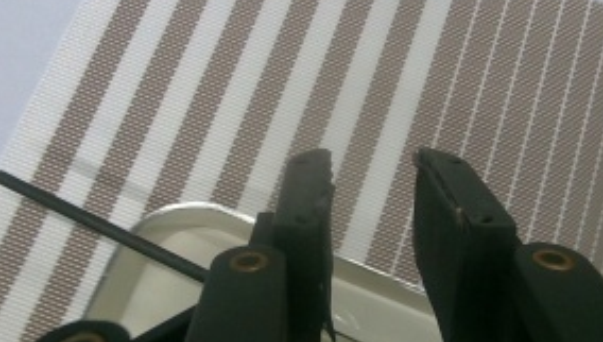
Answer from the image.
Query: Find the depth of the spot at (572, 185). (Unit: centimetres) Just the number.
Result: 19.8
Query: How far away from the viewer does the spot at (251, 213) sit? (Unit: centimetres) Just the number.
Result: 18.9
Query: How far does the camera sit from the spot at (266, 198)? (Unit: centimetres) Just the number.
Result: 19.0
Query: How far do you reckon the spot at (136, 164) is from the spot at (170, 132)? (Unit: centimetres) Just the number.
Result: 1.8
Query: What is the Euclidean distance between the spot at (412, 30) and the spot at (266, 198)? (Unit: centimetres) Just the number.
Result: 9.9
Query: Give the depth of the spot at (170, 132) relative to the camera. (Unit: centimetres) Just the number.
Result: 19.2
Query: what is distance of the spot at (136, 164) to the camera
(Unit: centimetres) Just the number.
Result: 19.0
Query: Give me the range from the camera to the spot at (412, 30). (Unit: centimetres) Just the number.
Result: 20.3
